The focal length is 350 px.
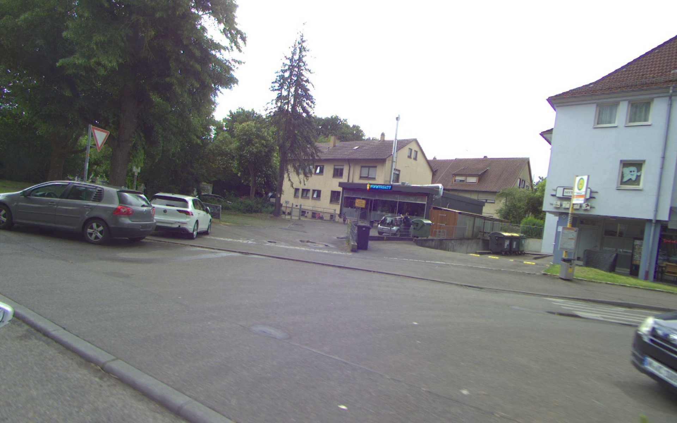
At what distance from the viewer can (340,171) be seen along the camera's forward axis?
38.3 meters

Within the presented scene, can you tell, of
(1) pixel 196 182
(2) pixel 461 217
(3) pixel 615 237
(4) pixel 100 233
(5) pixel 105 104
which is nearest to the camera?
(4) pixel 100 233

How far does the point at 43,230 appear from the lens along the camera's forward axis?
32.2 feet

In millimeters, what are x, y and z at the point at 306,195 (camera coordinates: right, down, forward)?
(-3966, -2903, 41578)

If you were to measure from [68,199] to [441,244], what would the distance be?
72.8 feet

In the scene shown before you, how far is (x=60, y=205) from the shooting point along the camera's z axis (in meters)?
8.74

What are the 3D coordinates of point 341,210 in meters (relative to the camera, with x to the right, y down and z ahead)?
(0.15, -1.07, 36.17)

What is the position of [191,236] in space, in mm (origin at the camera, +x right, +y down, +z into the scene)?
(-5027, 507, 11758)

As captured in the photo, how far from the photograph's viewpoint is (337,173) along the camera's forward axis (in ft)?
130

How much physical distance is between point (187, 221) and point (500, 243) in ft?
61.5

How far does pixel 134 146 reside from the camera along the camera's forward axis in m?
17.2

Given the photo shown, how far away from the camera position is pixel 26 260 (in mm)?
6266

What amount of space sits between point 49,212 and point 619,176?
74.3 ft

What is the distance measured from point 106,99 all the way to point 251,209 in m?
15.1

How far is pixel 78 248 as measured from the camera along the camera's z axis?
26.4ft

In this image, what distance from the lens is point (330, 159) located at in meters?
38.8

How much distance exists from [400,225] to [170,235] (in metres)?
16.6

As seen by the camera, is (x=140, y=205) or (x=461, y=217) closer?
(x=140, y=205)

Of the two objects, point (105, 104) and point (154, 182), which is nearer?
point (105, 104)

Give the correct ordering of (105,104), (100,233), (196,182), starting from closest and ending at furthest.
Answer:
(100,233)
(105,104)
(196,182)

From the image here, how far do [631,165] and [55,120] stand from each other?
92.4 ft

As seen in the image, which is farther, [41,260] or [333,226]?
[333,226]

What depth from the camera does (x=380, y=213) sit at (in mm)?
33219
